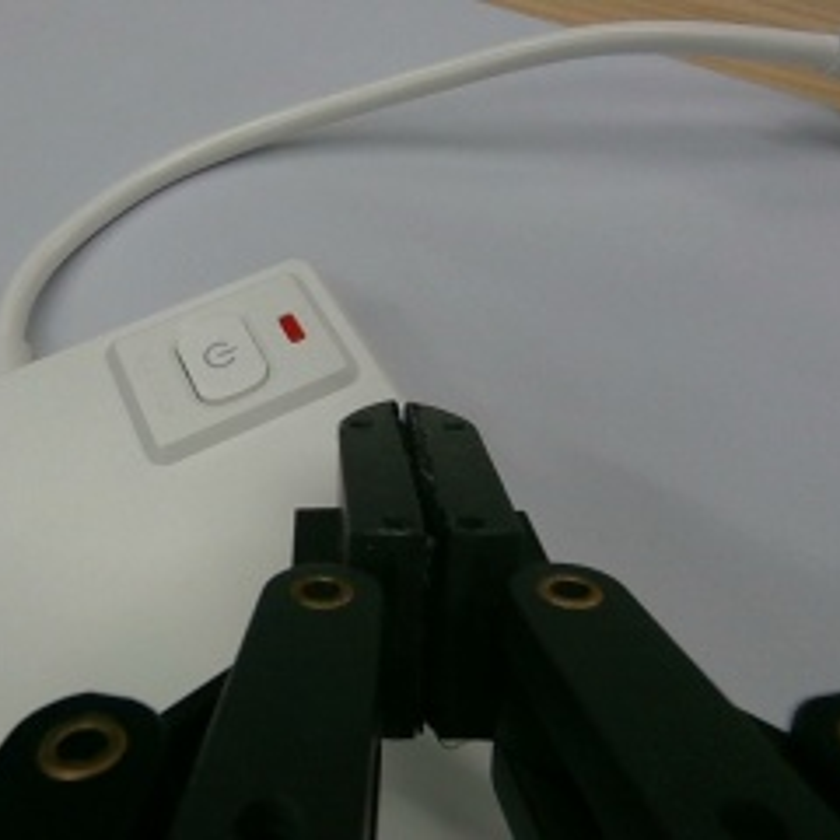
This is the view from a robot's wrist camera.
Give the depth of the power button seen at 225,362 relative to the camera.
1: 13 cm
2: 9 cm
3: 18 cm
1: 13 cm
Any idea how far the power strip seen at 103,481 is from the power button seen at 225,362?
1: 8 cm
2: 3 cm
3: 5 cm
2: 3 cm
